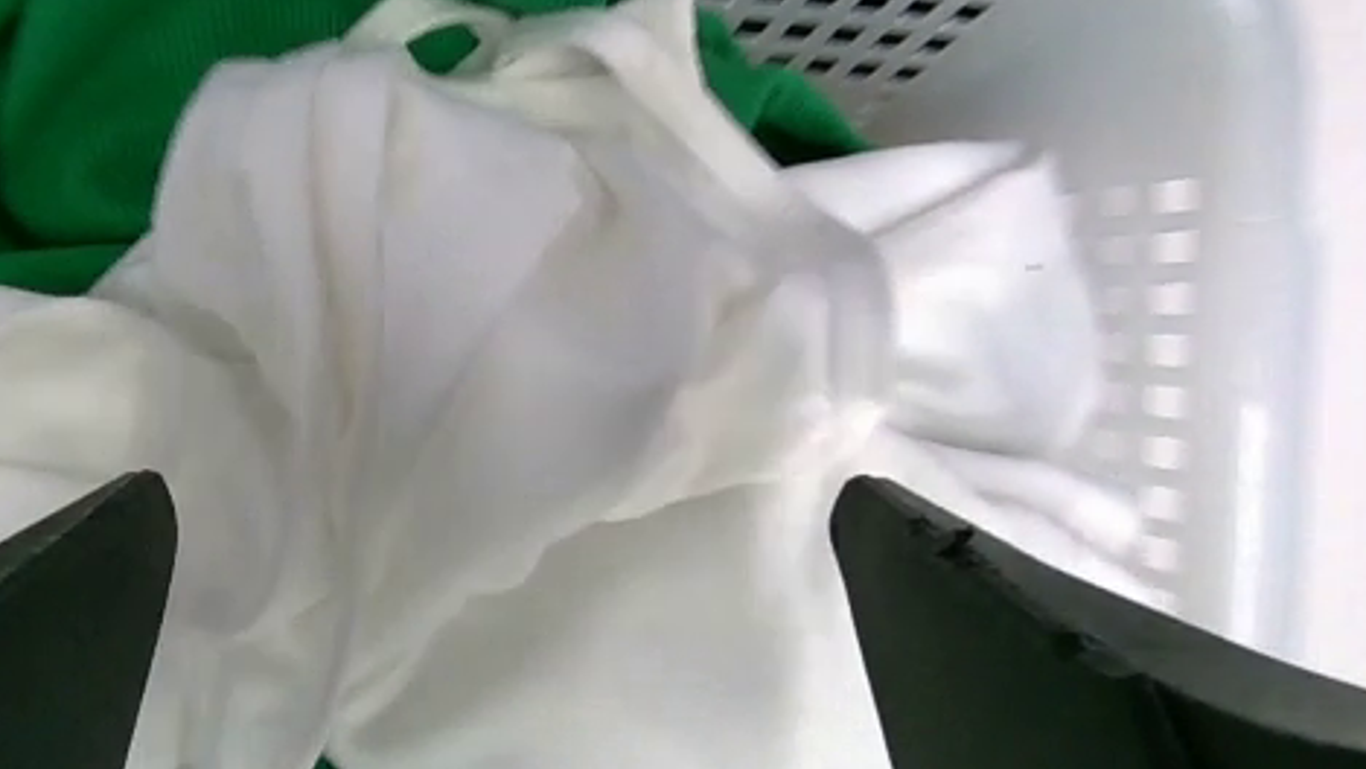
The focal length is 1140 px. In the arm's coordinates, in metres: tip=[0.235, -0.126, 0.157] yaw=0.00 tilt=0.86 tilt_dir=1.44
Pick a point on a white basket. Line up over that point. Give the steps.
White basket: at (1090, 18)
Spot straight below the gripper: (504, 503)
Gap right in the picture ≈ 0.123 m
Gap up in the picture ≈ 0.089 m
Picture right, in the arm's axes = (cos(yaw), sin(yaw)) = (cos(0.00), sin(0.00)) = (1.000, 0.000)
Picture up, in the arm's axes = (-sin(yaw), cos(yaw)) = (0.000, 1.000)
Move = gap right × picture right + gap up × picture up = 0.123 × (1.000, 0.000) + 0.089 × (0.000, 1.000) = (0.123, 0.089) m
Target = tip + move = (0.235, -0.126) + (0.123, 0.089) = (0.358, -0.037) m
Distance to move = √(0.123² + 0.089²) = 0.152 m
Lined up already (within 0.02 m)? 0.152 ≥ 0.02, so no
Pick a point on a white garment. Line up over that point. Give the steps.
White garment: at (502, 371)
Spot straight below the gripper: (504, 503)
Gap right in the picture ≈ -0.001 m
Gap up in the picture ≈ 0.018 m
Picture right, in the arm's axes = (cos(yaw), sin(yaw)) = (cos(0.00), sin(0.00)) = (1.000, 0.000)
Picture up, in the arm's axes = (-sin(yaw), cos(yaw)) = (0.000, 1.000)
Move = gap right × picture right + gap up × picture up = -0.001 × (1.000, 0.000) + 0.018 × (0.000, 1.000) = (-0.001, 0.018) m
Target = tip + move = (0.235, -0.126) + (-0.001, 0.018) = (0.234, -0.108) m
Distance to move = √((-0.001)² + 0.018²) = 0.018 m
Lined up already (within 0.02 m)? 0.018 < 0.02, so yes
